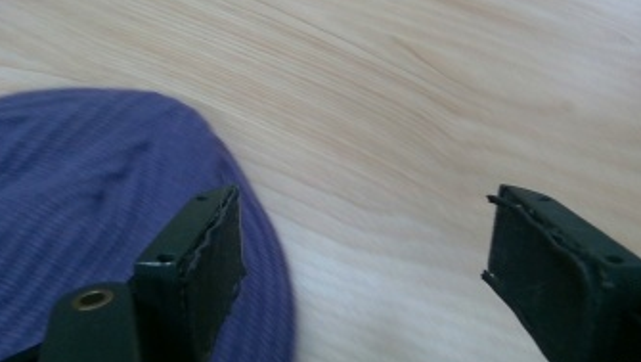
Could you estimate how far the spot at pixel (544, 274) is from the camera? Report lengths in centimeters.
Approx. 7.9 cm.
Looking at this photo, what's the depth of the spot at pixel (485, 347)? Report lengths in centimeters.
Approx. 16.0 cm.
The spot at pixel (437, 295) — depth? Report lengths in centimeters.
Approx. 16.8 cm.
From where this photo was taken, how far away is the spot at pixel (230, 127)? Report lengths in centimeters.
Approx. 19.8 cm.
